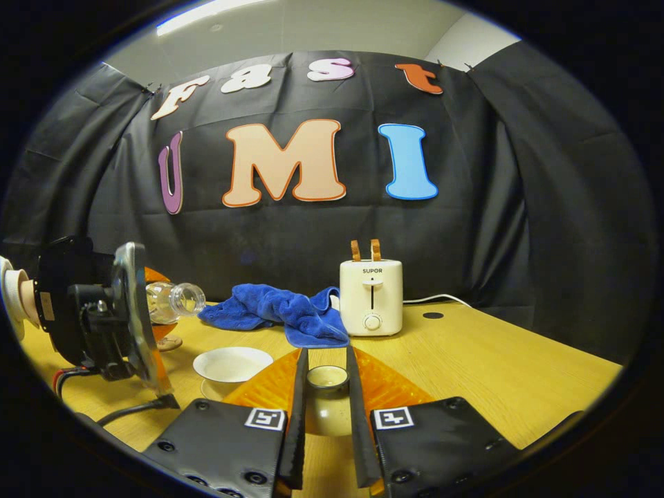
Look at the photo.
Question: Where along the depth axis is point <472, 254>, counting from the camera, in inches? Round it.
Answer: Approx. 24 inches.

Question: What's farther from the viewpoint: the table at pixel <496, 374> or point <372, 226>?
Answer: Point <372, 226>.

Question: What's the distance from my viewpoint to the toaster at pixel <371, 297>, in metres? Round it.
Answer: Approx. 0.42 metres.

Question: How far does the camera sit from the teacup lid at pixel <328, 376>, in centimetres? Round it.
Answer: Approx. 11 centimetres.

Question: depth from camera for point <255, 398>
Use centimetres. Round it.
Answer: Approx. 8 centimetres.

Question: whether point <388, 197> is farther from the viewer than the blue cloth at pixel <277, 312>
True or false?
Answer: True.

